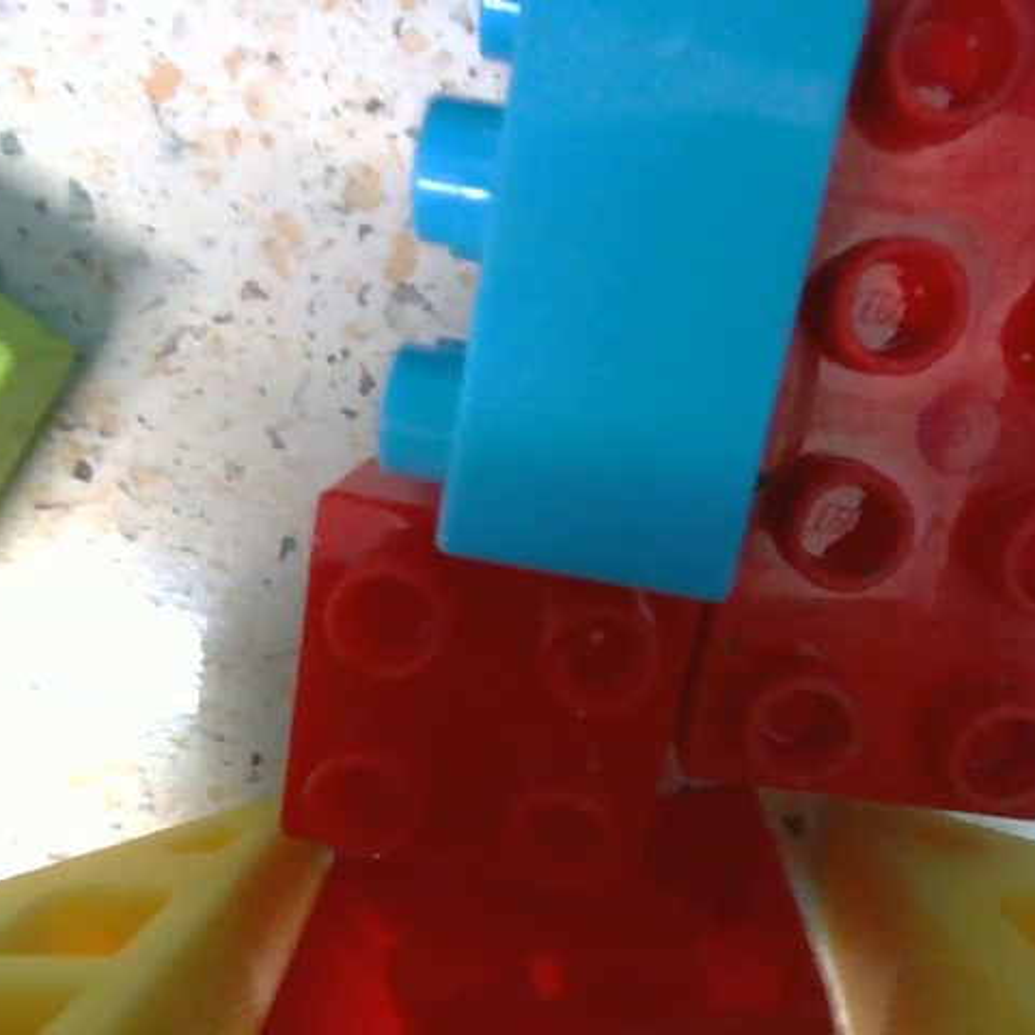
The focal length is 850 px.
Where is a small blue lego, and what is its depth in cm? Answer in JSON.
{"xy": [635, 203], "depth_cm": 4.9}
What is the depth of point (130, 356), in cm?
8.3
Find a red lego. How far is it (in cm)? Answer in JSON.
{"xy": [693, 947], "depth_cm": 7.2}
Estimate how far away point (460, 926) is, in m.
0.078
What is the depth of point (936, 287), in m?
0.060
